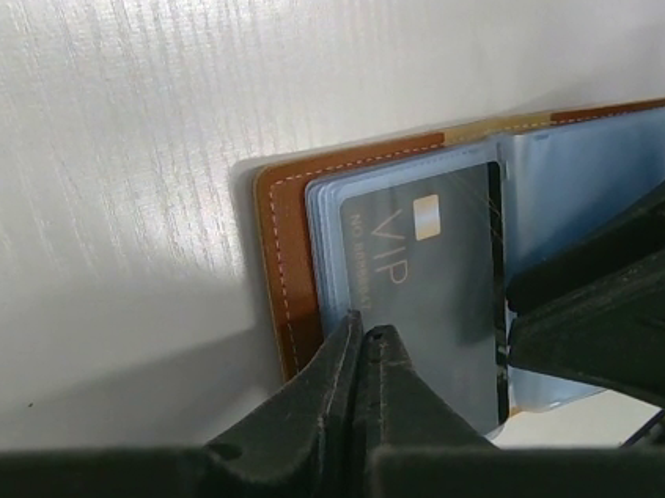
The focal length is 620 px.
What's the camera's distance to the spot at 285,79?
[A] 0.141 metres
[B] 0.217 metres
[A]
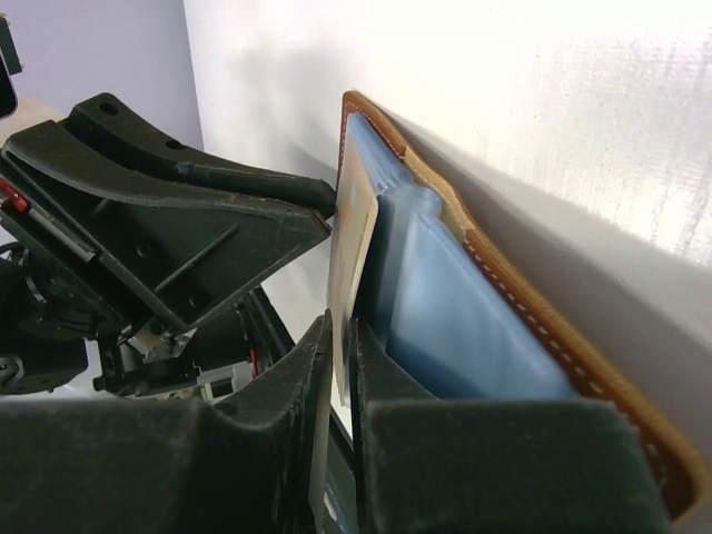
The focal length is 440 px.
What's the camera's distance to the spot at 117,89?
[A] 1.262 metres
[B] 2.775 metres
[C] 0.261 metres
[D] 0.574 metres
[D]
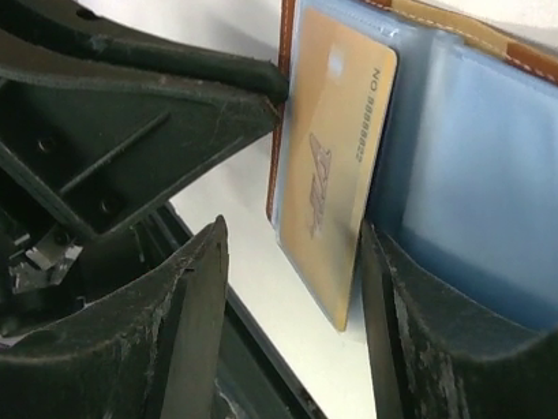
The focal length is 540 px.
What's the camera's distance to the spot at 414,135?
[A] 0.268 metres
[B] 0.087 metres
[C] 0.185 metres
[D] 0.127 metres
[D]
